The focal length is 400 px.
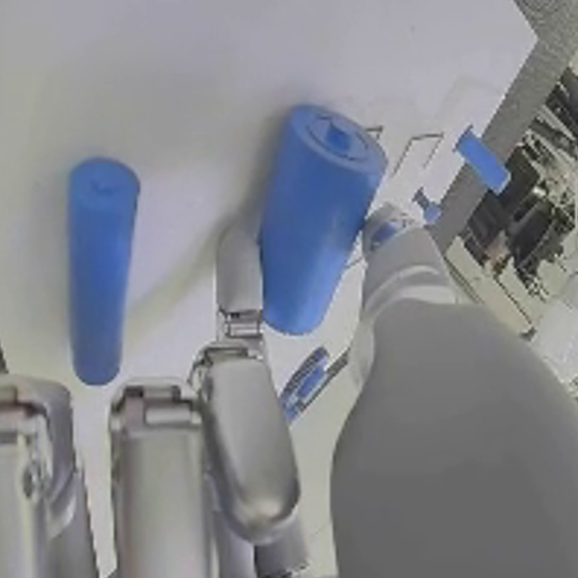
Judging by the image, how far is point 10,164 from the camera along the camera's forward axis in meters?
0.07

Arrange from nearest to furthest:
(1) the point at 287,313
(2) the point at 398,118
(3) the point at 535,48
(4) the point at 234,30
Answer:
(4) the point at 234,30
(1) the point at 287,313
(2) the point at 398,118
(3) the point at 535,48

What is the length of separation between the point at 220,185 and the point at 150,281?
33mm

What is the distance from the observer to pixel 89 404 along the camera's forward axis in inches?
5.27

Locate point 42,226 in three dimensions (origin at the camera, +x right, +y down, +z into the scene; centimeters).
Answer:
(-5.7, -1.3, 8.2)

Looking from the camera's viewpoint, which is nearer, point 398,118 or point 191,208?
point 191,208

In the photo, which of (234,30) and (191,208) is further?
(191,208)

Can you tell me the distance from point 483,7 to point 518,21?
0.09m

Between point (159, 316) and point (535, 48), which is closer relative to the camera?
point (159, 316)

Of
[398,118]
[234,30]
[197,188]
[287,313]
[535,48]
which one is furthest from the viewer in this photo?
[535,48]

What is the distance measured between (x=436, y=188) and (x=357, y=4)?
231 millimetres

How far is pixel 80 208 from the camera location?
0.07 metres

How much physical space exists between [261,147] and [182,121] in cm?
3.4

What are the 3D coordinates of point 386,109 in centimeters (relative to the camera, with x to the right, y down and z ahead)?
(4.2, -6.5, 16.7)

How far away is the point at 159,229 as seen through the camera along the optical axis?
112 millimetres

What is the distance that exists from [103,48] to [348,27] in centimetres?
7.9

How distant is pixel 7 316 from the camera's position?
0.09m

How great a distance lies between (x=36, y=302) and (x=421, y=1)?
0.504 feet

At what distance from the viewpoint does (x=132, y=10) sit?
6.9 cm

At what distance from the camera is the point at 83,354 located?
93 mm

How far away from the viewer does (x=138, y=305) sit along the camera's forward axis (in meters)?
0.12

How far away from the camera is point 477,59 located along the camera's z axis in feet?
0.69

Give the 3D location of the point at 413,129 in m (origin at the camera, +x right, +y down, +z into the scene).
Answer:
(0.066, -0.070, 0.202)
